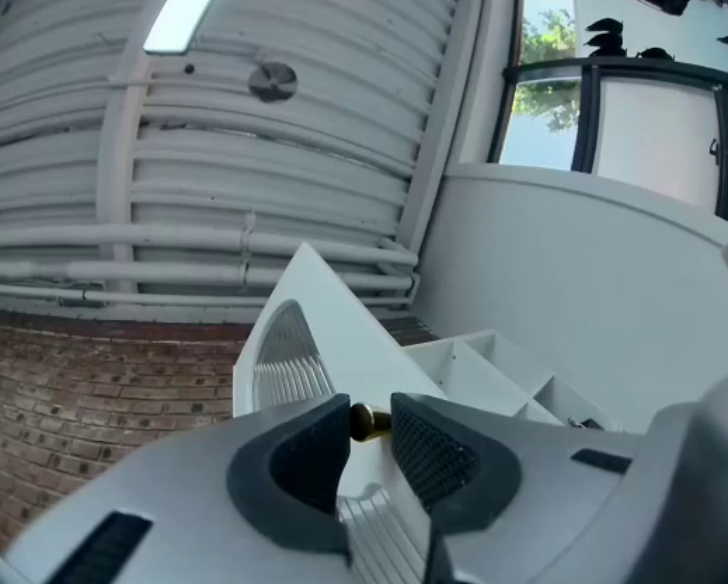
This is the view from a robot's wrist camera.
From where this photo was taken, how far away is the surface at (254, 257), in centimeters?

About 95.8 centimeters from the camera.

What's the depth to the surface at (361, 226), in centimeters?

The camera is 148.1 centimeters from the surface at (361, 226).

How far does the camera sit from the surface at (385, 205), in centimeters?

151.0 centimeters or so.

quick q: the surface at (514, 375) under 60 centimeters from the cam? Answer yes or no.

no

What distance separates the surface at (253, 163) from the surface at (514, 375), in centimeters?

Close to 167.0 centimeters.

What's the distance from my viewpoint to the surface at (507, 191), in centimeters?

The surface at (507, 191) sits about 97.0 centimeters away.

